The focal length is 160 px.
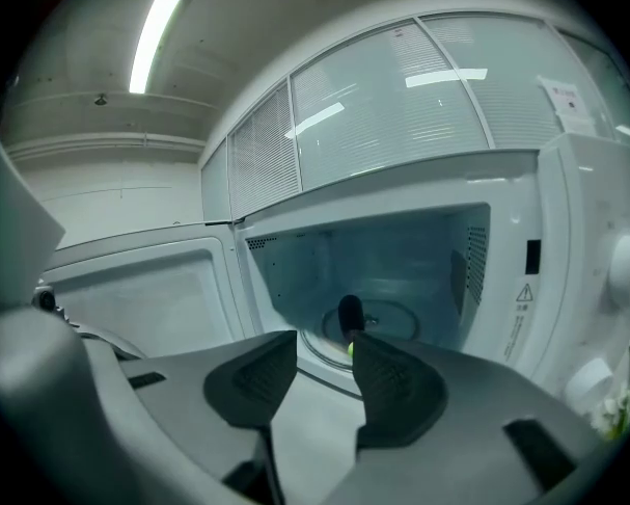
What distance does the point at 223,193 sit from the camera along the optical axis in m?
1.741

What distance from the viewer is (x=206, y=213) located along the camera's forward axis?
7.302 feet

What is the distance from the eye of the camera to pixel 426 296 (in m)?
0.295

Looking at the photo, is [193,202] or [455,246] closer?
[455,246]

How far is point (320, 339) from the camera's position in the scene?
23.0cm

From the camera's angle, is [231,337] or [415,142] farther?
[415,142]

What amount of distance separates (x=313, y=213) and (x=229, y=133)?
7.261 ft

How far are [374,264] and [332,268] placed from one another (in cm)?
11.5

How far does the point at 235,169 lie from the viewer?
4.986 ft

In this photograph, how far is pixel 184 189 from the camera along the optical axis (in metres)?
2.148

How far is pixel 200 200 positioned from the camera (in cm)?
232.6

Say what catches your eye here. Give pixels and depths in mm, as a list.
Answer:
- turntable [395,328]: 221 mm

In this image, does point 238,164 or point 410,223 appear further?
point 238,164

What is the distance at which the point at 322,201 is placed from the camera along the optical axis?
0.444ft

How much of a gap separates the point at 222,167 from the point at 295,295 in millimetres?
2112

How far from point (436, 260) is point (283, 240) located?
334 millimetres

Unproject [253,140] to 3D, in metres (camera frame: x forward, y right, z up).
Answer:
(1.268, -0.589, 1.060)

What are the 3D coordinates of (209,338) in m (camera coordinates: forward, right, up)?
(0.199, -0.164, -0.131)
